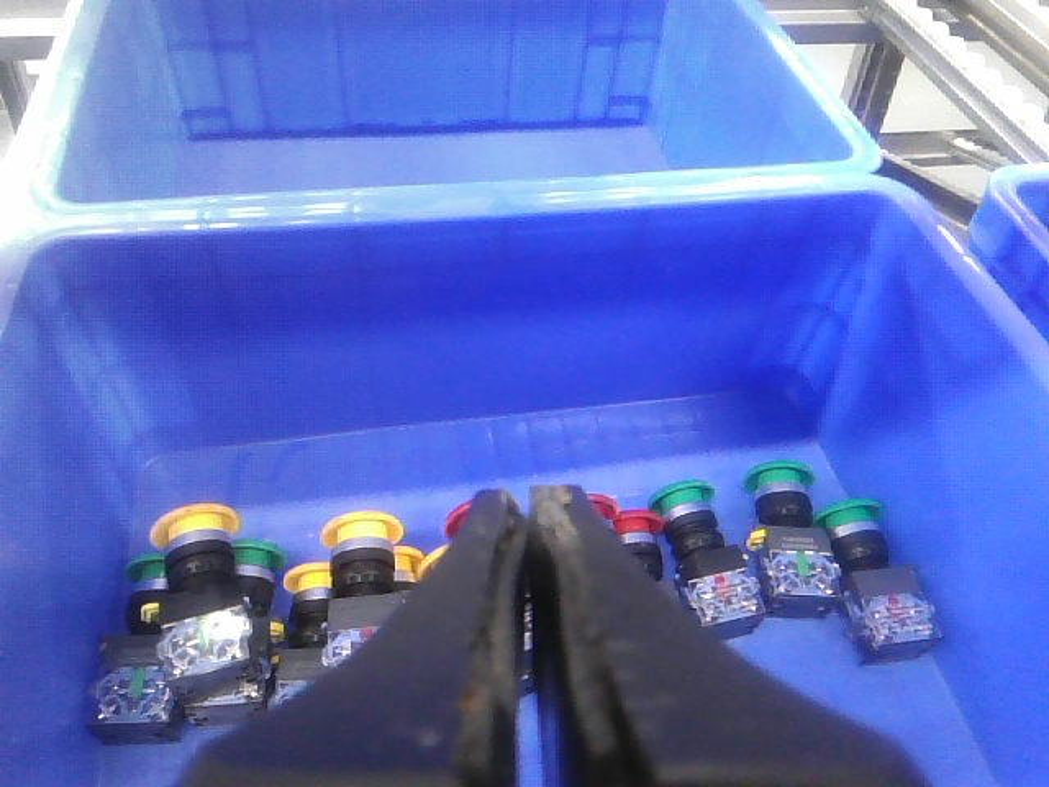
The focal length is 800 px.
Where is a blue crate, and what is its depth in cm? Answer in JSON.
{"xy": [249, 105], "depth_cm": 64.6}
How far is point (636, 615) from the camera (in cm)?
7.5
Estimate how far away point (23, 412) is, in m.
0.31
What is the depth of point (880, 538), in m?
0.42
